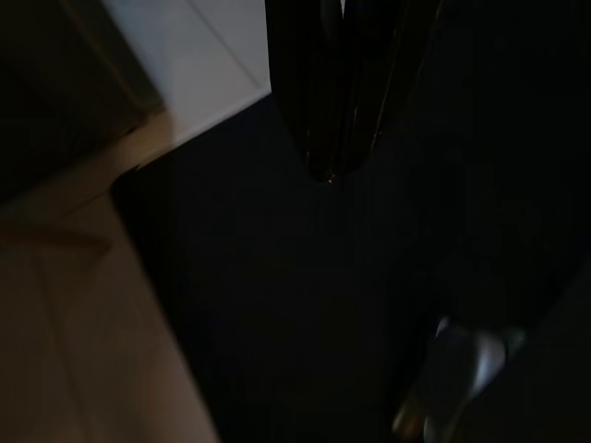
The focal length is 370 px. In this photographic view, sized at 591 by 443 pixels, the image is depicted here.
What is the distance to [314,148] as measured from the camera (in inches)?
3.45

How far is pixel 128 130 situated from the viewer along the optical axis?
2.647 ft

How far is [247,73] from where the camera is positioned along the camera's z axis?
0.751 meters

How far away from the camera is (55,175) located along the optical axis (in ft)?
2.740

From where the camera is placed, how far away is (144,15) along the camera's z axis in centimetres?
87.2

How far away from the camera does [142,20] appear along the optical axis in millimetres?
864

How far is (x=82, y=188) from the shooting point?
0.828m

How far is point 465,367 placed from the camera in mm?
329

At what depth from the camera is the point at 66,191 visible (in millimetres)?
834
